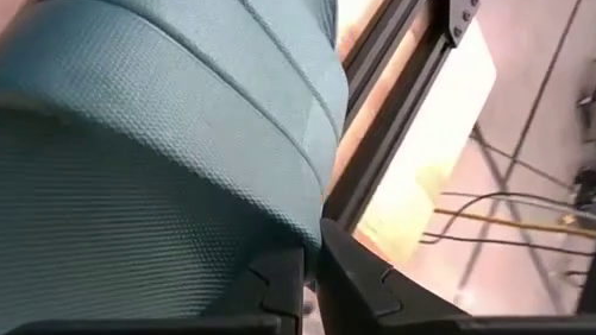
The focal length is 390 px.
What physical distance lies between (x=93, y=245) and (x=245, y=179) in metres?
0.04

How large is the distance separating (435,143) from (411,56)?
0.09 metres

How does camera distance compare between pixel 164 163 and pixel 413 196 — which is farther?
pixel 413 196

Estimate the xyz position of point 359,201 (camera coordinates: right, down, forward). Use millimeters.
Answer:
(45, 25, 284)

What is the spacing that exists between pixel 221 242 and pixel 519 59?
295.6cm

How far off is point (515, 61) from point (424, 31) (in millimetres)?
2601

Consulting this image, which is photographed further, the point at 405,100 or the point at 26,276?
the point at 405,100

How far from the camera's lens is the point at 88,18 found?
3.26 inches

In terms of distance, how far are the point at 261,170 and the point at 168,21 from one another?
4.0 centimetres

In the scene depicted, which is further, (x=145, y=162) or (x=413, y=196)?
(x=413, y=196)

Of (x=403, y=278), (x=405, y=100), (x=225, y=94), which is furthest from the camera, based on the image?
(x=405, y=100)

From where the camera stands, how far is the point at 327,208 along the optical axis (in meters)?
0.28

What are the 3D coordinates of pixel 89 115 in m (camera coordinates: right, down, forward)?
(-0.040, -0.010, 0.073)

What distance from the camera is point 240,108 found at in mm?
94

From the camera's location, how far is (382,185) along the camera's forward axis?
313 mm

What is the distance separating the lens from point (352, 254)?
8.0 cm

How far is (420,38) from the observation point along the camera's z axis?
1.093ft

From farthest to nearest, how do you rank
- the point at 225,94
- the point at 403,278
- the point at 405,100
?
the point at 405,100 > the point at 225,94 > the point at 403,278

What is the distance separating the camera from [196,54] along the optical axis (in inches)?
3.56

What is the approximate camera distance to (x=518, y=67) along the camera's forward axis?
255.5cm

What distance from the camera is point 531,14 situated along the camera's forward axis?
263.0 cm

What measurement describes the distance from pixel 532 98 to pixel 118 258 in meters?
3.17

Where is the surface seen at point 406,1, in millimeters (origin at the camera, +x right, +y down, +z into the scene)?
(82, -126, 296)
